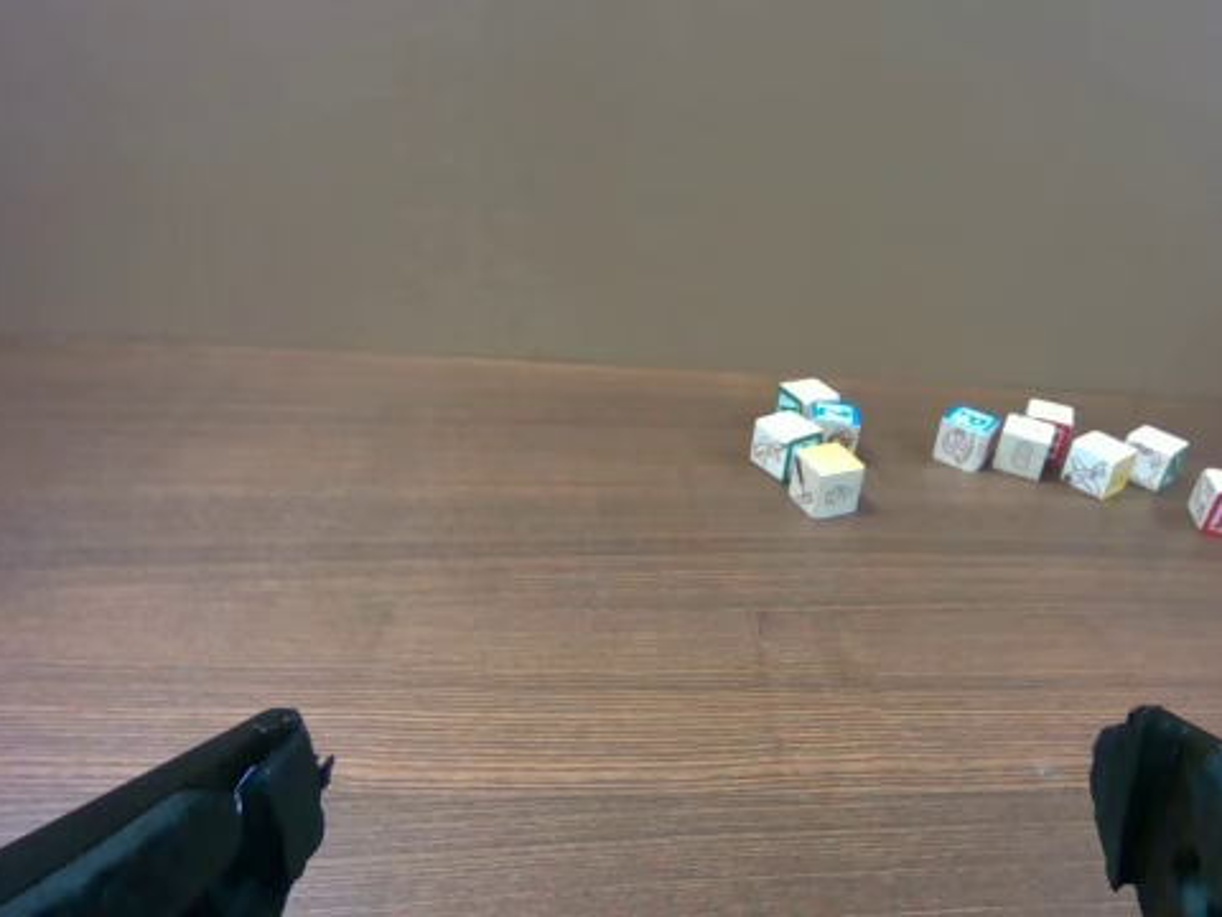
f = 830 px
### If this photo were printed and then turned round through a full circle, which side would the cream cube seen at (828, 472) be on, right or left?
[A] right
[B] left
A

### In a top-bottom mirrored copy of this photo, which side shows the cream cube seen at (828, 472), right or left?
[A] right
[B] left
A

